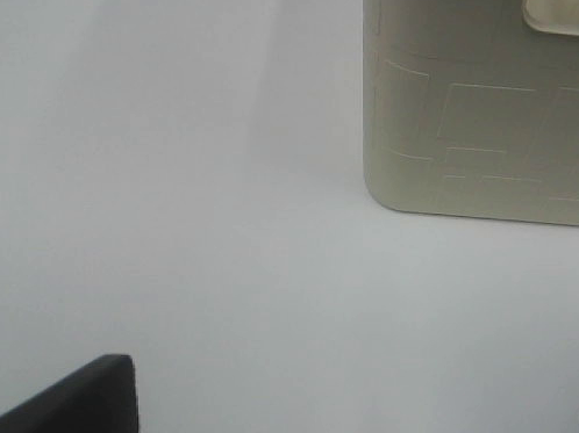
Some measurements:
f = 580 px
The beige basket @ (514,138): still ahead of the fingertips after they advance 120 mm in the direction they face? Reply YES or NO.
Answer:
YES
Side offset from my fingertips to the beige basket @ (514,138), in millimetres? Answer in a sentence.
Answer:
I need to move sideways to line up with the beige basket @ (514,138), and the move is 91 mm right.
